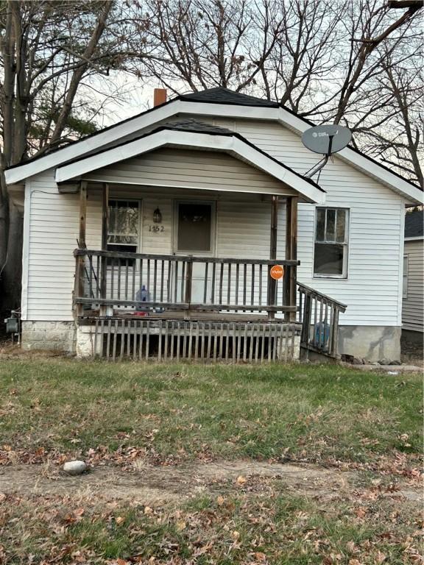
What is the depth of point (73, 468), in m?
3.68
